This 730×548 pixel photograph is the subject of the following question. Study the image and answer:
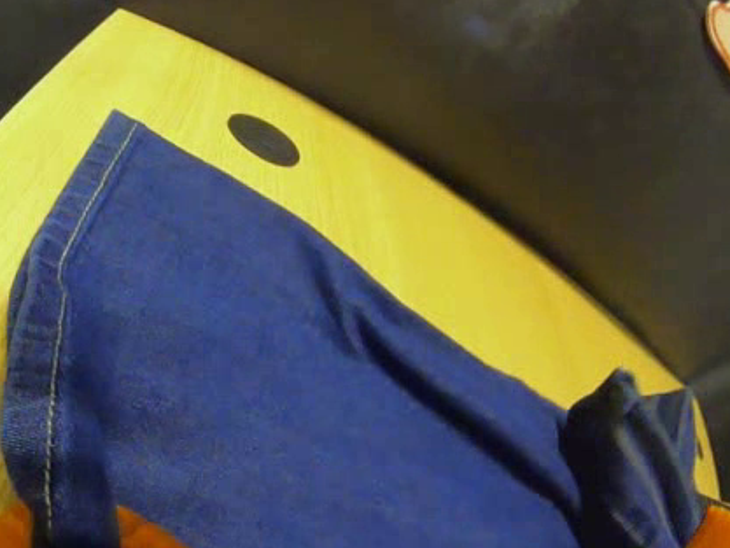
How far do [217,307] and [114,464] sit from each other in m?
0.091

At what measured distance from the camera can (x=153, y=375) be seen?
0.177 m

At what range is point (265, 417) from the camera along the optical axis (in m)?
0.200

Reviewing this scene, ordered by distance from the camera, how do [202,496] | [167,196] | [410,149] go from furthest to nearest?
[410,149]
[167,196]
[202,496]

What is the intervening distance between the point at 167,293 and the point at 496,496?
0.200m

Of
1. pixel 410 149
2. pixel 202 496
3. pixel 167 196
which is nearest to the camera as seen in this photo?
pixel 202 496

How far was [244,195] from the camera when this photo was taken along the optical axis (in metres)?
0.281

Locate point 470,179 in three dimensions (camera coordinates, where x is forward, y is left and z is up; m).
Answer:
(0.525, -0.106, 0.097)

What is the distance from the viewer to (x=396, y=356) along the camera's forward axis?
267 millimetres

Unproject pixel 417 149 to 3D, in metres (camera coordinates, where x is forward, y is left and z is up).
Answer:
(0.499, -0.054, 0.122)

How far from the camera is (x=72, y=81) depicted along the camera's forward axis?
0.896 ft

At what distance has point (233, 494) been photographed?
16.8 cm

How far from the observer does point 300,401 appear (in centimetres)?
21.7

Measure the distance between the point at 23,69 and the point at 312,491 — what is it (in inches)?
17.75

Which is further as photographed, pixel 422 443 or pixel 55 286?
pixel 422 443

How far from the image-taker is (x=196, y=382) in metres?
0.188

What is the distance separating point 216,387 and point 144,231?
0.271 feet

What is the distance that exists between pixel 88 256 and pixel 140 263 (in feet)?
0.074

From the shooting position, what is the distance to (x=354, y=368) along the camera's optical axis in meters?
0.251

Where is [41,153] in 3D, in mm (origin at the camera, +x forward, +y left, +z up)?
(218, 143, 66)

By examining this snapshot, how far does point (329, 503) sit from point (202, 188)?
17.5cm

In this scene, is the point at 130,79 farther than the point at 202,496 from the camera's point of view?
Yes

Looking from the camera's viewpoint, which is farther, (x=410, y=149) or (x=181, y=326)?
(x=410, y=149)
